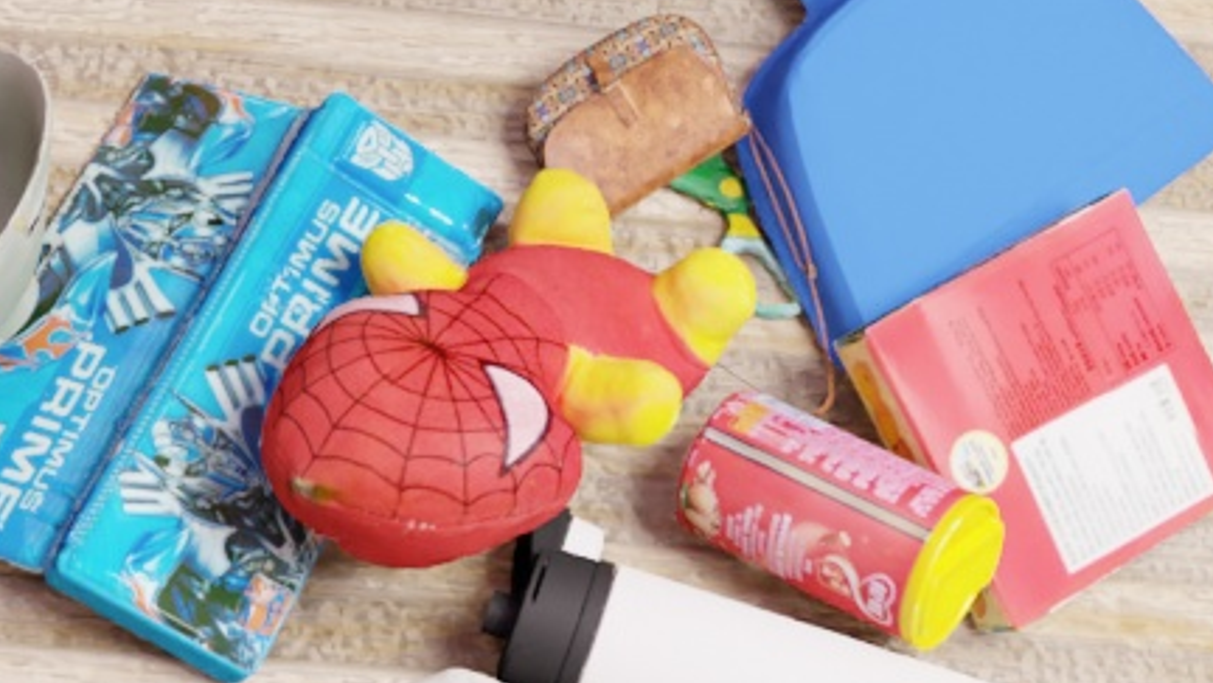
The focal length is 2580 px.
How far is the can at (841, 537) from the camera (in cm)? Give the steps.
Edges: (693, 441), (983, 592)
Physical size ≈ 13.4 cm
Size in the image = √((983 - 693)² + (592 - 441)²) = 327 px
Depth = focal length · physical size / size in the image = 2580 · 13.4 / 327 = 105.7 cm
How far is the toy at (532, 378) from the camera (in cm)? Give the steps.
Edges: (595, 183), (357, 559)
Physical size ≈ 17.7 cm
Size in the image = √((595 - 357)² + (559 - 183)²) = 445 px
Depth = focal length · physical size / size in the image = 2580 · 17.7 / 445 = 102.6 cm
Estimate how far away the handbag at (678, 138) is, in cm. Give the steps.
Edges: (524, 124), (799, 319)
Physical size ≈ 14.5 cm
Size in the image = √((799 - 524)² + (319 - 124)²) = 337 px
Depth = focal length · physical size / size in the image = 2580 · 14.5 / 337 = 111.0 cm
